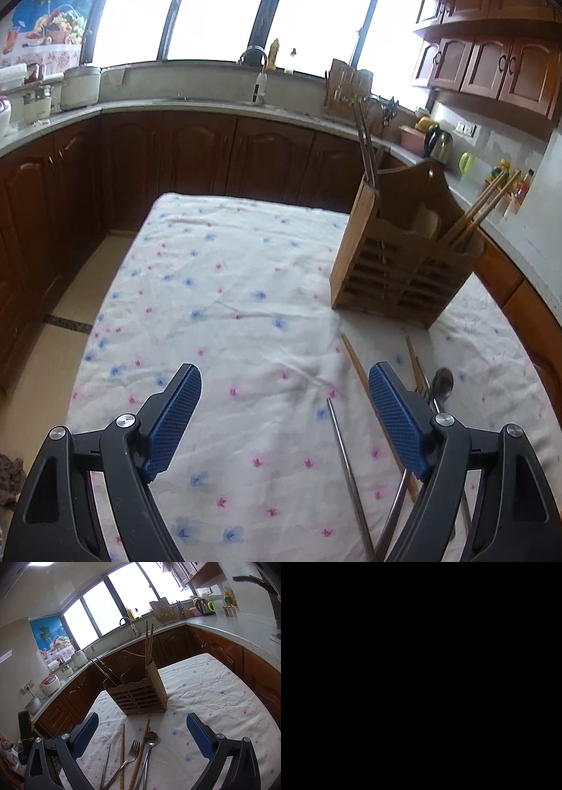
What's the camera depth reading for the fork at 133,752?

21.4 centimeters

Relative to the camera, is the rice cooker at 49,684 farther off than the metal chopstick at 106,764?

Yep

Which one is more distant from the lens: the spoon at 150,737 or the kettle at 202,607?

The kettle

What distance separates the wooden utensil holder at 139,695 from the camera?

28.6 centimeters

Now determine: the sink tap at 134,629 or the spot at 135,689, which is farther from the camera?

The sink tap at 134,629

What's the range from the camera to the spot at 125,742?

25.5 centimeters

